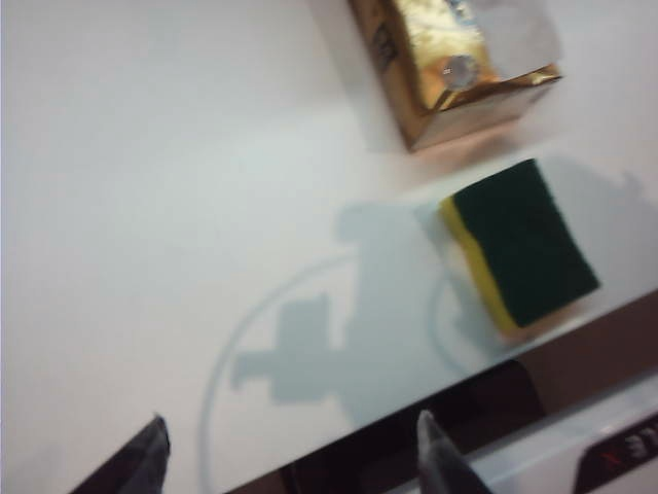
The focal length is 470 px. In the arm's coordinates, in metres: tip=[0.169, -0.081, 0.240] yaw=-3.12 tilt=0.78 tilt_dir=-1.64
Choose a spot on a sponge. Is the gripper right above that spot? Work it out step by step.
Sponge: pixel (528, 267)
Spot straight below the gripper: (288, 394)
Error right in the picture ≈ 0.156 m
Error up in the picture ≈ 0.087 m
Picture right, in the arm's axes = (cos(yaw), sin(yaw)) = (cos(-3.12), sin(-3.12)) = (-1.000, -0.022)
Picture up, in the arm's axes = (-sin(yaw), cos(yaw)) = (0.022, -1.000)
Move = error right * picture right + error up * picture up = 0.156 * (-1.000, -0.022) + 0.087 * (0.022, -1.000) = (-0.154, -0.090) m
Goal = tip + move = (0.169, -0.081) + (-0.154, -0.090) = (0.015, -0.171) m
Distance to move = sqrt((-0.154)^2 + (-0.090)^2) = 0.178 m
Lined up (within 0.02 m)? 0.178 >= 0.02, so no
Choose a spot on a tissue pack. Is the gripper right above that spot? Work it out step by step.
Tissue pack: pixel (463, 66)
Spot straight below the gripper: (288, 394)
Error right in the picture ≈ 0.098 m
Error up in the picture ≈ 0.203 m
Picture right, in the arm's axes = (cos(yaw), sin(yaw)) = (cos(-3.12), sin(-3.12)) = (-1.000, -0.022)
Picture up, in the arm's axes = (-sin(yaw), cos(yaw)) = (0.022, -1.000)
Move = error right * picture right + error up * picture up = 0.098 * (-1.000, -0.022) + 0.203 * (0.022, -1.000) = (-0.094, -0.205) m
Goal = tip + move = (0.169, -0.081) + (-0.094, -0.205) = (0.075, -0.286) m
Distance to move = sqrt((-0.094)^2 + (-0.205)^2) = 0.226 m
Lined up (within 0.02 m)? 0.226 >= 0.02, so no
